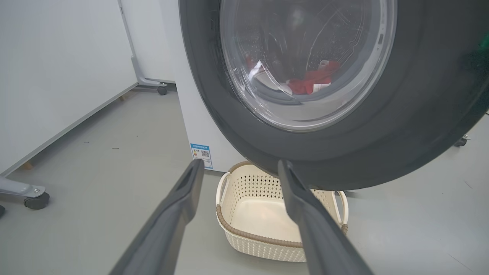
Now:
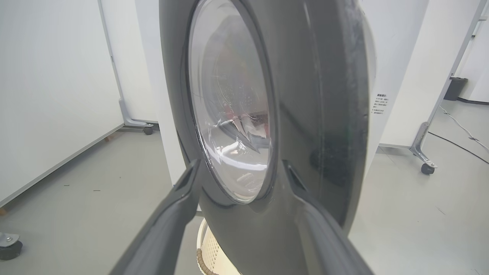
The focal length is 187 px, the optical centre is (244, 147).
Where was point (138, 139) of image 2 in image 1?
[153, 99]
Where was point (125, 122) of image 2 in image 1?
[139, 81]
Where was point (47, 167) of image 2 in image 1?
[66, 126]
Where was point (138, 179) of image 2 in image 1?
[154, 139]
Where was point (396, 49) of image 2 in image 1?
out of view
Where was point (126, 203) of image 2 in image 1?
[142, 162]
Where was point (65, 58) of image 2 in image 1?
[69, 8]
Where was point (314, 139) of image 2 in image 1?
moved
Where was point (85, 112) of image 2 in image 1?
[97, 69]
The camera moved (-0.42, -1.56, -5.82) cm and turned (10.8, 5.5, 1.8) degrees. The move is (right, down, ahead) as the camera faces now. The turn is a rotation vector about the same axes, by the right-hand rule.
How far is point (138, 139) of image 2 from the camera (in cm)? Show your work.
Match in image 1: (153, 99)
Lens distortion: small
Without the rotation = (153, 99) rotated by (-10.8, -5.5, -1.8) degrees = (132, 137)
Disparity in x = 132 - 138 = -6 px, too small to triangulate
Estimated depth ≈ 121.6 cm
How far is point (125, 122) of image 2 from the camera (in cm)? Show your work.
Match in image 1: (139, 81)
Lens distortion: small
Without the rotation = (139, 81) rotated by (-10.8, -5.5, -1.8) degrees = (118, 119)
Disparity in x = 118 - 125 = -7 px, too small to triangulate
Estimated depth ≈ 121.9 cm
